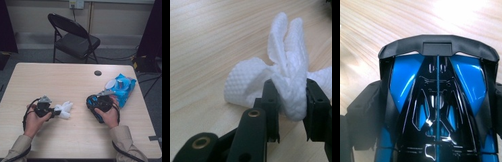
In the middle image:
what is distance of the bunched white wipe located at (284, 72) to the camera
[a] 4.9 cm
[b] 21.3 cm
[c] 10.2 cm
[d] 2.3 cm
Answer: c
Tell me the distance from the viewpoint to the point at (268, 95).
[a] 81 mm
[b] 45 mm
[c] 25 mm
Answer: a
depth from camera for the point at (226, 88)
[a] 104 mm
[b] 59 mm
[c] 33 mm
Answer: a
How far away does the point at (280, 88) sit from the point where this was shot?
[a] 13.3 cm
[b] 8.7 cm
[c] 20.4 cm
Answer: b
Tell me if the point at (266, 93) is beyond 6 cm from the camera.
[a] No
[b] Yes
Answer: b
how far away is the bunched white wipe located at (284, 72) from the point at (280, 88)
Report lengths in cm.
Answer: 1.9 cm
